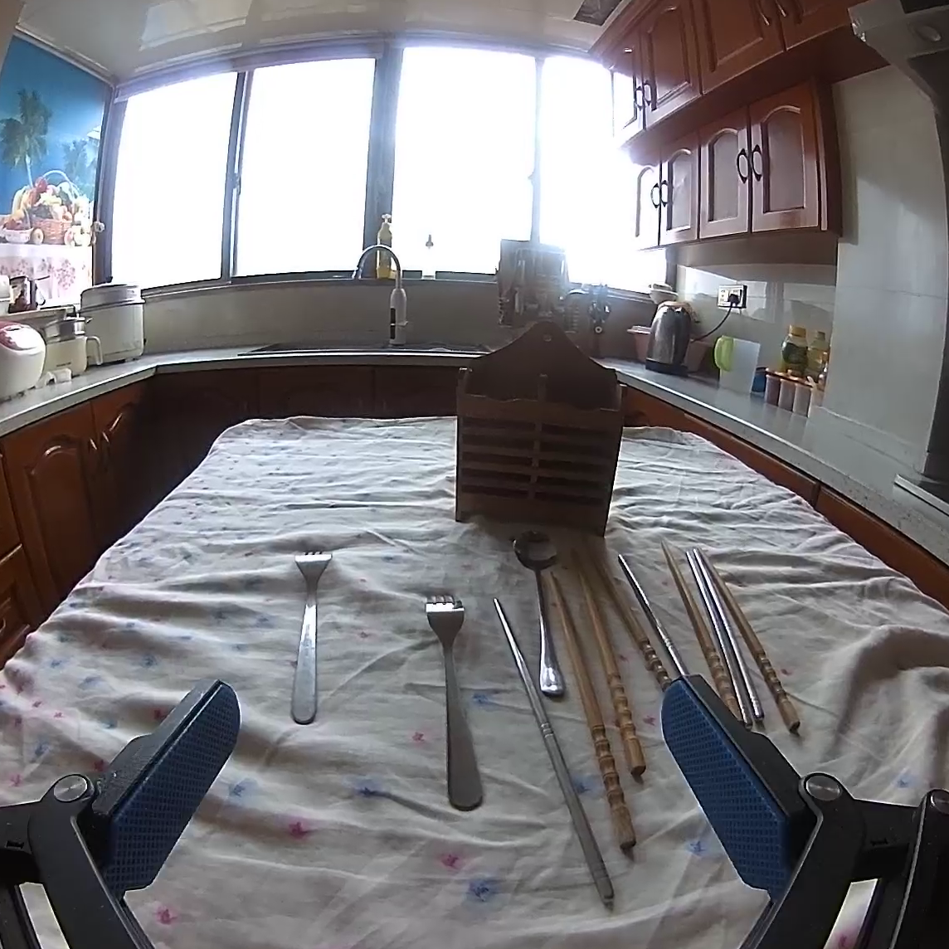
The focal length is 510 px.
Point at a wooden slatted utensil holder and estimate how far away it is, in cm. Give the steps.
Location: (538, 409)
Edge pixels: (457, 416), (621, 434)
Size in the image = √((621 - 457)² + (434 - 416)²) = 165 px
True size ≈ 14.4 cm
Depth = focal length × true size / size in the image = 510 × 14.4 / 165 = 44.5 cm
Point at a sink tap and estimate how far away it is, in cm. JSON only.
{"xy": [400, 297], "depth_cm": 170.2}
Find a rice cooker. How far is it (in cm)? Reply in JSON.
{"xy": [114, 308], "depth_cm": 141.8}
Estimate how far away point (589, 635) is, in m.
0.32
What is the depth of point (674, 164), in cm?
134.4
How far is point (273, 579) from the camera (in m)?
0.36
